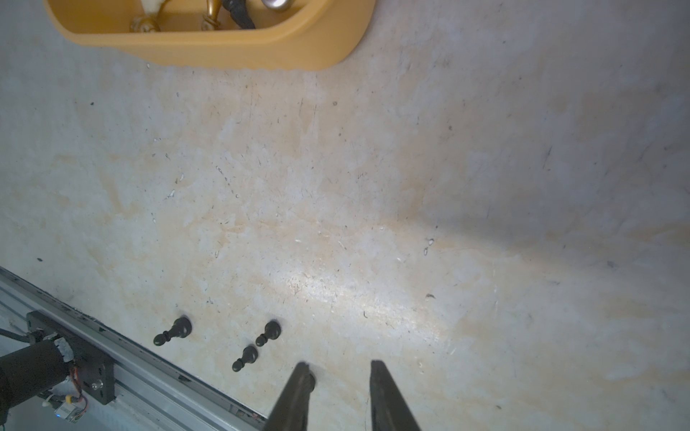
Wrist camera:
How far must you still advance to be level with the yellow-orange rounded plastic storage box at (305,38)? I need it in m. 0.083 m
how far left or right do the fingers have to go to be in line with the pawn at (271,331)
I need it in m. 0.064 m left
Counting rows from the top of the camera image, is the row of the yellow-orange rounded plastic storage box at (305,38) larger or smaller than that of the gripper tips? Smaller
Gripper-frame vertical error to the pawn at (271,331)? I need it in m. 0.090 m down
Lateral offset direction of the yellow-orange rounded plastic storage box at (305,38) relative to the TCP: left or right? Left
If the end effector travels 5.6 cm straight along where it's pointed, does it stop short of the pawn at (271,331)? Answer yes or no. Yes
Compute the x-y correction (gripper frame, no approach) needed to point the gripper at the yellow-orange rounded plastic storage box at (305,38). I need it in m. 0.019 m left and 0.112 m up
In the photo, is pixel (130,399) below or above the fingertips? Below
